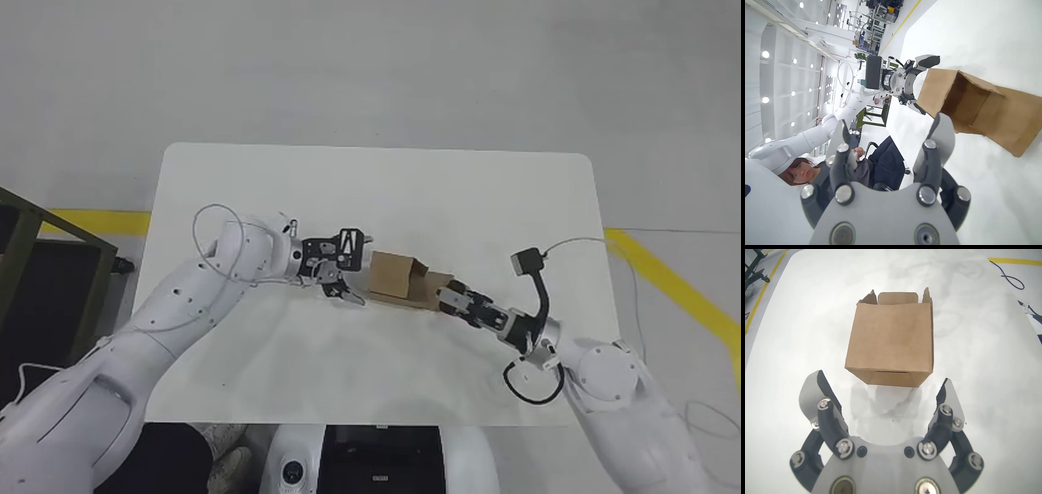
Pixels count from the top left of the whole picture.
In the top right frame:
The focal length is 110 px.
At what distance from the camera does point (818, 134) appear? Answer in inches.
Around 17.6 in

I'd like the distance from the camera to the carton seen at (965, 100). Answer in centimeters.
Around 21.8 cm

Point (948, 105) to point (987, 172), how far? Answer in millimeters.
Around 138 mm

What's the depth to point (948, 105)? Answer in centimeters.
Around 23.6 cm

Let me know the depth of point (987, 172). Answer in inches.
Around 6.7 in

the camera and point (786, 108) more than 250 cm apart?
Yes

